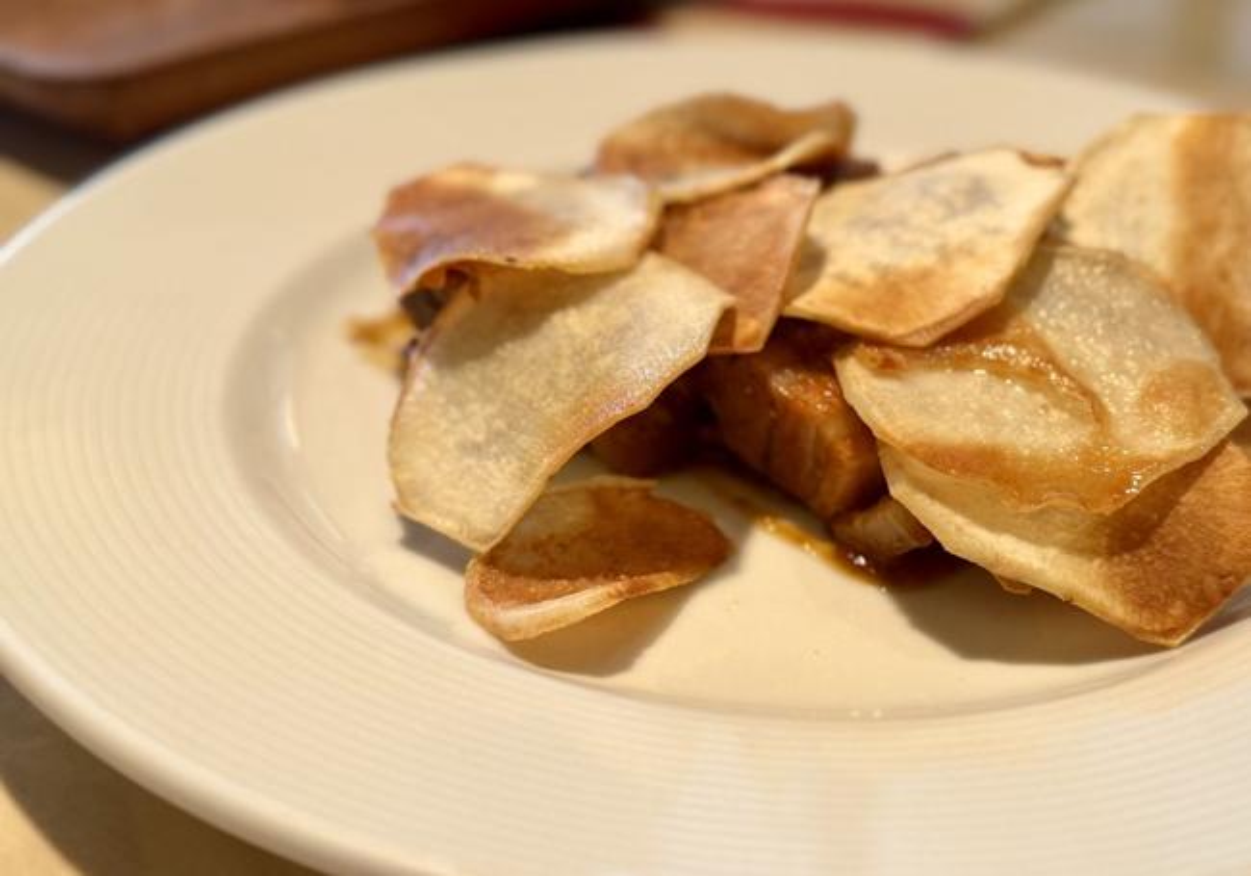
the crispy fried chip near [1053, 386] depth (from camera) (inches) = 13.9
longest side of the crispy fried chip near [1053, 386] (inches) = 2.6
